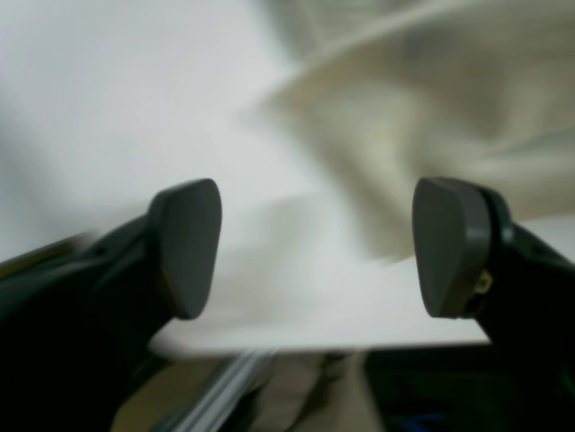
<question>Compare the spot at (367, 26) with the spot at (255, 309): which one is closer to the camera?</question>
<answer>The spot at (367, 26).</answer>
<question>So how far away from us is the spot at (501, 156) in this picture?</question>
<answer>151 millimeters.</answer>
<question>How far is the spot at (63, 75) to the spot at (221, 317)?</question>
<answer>248 millimeters.</answer>
